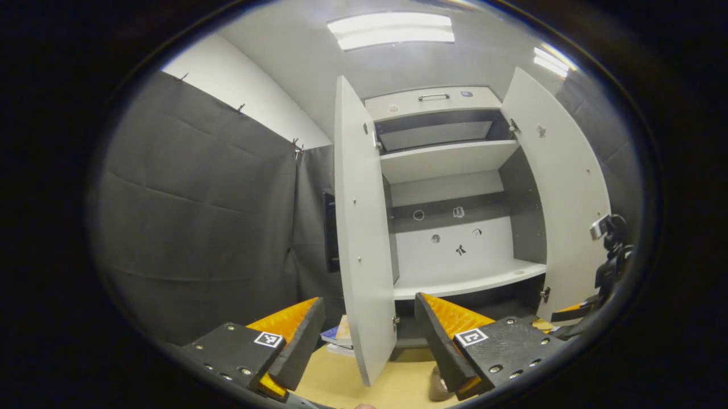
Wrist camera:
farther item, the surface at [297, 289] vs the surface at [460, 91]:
the surface at [297, 289]
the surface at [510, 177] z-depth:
51.7 centimetres
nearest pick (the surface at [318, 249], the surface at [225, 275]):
the surface at [225, 275]
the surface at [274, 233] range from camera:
107.0 centimetres
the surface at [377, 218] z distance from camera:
43.7 centimetres
